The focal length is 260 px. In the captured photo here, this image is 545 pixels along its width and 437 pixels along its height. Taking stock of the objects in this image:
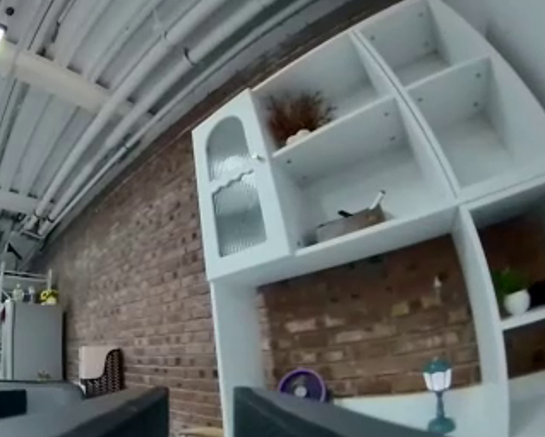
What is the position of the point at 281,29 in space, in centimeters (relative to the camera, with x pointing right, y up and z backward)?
(11.1, 111.6, -143.6)

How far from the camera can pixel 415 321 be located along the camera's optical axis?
76.2cm

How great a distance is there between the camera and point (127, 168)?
1.944 metres

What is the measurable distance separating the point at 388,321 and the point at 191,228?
40.10 inches

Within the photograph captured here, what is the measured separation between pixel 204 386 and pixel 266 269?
71.5cm

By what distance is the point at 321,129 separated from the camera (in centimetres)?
75.5

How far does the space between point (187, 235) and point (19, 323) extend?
6.473 feet

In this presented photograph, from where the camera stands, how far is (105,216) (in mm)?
1944

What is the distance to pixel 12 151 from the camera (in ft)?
5.617

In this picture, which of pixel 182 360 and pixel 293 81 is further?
pixel 182 360

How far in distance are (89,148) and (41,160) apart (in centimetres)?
83.4

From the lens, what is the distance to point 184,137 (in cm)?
162.7

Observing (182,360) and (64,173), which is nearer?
(182,360)

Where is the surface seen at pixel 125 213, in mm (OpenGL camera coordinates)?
(-1102, 65, -1764)

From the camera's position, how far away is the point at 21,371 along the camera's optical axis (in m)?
1.313

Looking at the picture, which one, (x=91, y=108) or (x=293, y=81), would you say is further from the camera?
(x=91, y=108)

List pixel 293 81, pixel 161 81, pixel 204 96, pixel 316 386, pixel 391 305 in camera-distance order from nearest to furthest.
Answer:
pixel 316 386
pixel 391 305
pixel 293 81
pixel 161 81
pixel 204 96

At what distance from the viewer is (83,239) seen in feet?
6.905

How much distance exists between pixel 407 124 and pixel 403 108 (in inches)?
2.11

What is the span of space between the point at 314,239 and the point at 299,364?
45.5 cm

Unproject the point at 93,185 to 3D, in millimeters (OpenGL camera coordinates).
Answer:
(-1682, 369, -2097)

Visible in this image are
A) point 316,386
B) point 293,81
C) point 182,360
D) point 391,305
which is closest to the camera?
point 316,386

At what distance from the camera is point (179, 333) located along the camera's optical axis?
46.34 inches
